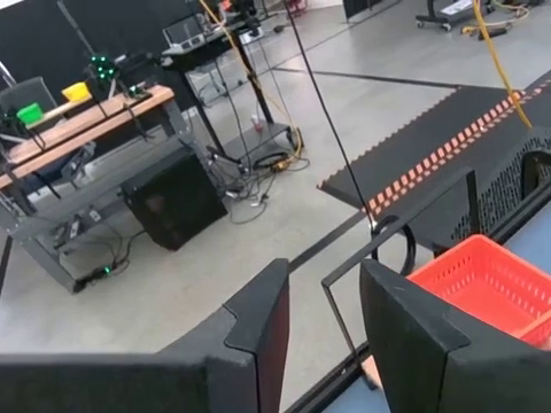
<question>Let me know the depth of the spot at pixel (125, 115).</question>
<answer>about 219.1 centimeters</answer>
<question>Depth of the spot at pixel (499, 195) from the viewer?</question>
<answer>about 93.1 centimeters</answer>
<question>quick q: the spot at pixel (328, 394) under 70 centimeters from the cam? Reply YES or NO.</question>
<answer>YES</answer>
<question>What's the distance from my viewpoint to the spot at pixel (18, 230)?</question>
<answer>about 223.9 centimeters</answer>
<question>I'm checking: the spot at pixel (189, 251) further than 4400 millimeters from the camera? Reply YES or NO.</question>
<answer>NO</answer>
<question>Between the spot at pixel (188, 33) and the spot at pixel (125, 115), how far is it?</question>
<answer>about 69.7 centimeters</answer>
